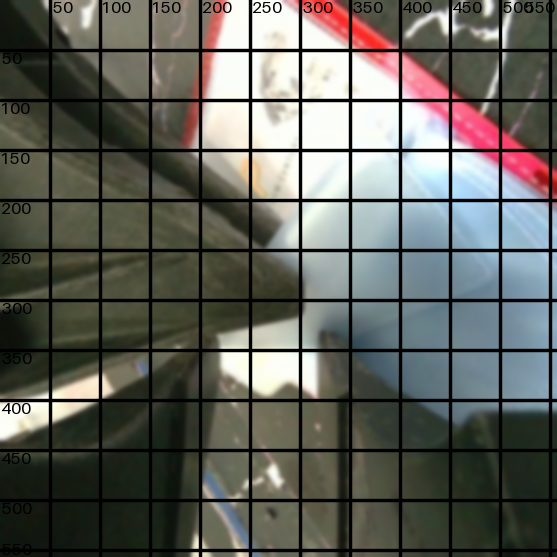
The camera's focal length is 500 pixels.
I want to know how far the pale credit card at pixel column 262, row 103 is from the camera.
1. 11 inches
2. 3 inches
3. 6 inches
3
